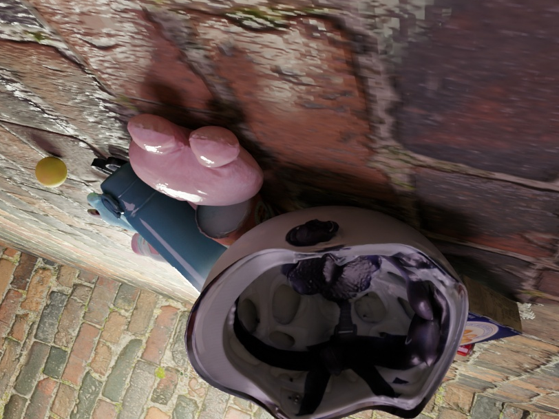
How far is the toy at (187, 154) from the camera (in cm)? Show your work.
Edges: (129, 152), (263, 176)
Physical span ~ 11.6 cm
Apparent span = sqrt((263 - 129)**2 + (176 - 152)**2) = 136 px
Focal length ~ 630 px
Distance from the camera = focal length * physical span / apparent span = 630 * 11.6 / 136 = 53.7 cm
